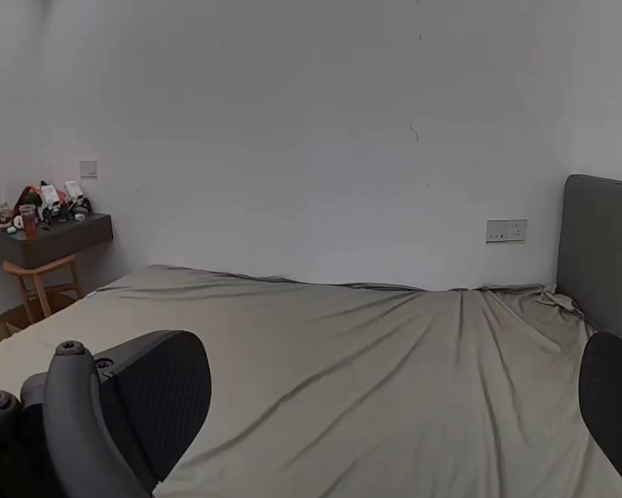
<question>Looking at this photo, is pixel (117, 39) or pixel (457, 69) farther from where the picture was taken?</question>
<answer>pixel (117, 39)</answer>
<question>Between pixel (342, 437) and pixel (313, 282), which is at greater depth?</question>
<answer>pixel (313, 282)</answer>
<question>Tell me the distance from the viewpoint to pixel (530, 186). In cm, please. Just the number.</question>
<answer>110.5</answer>
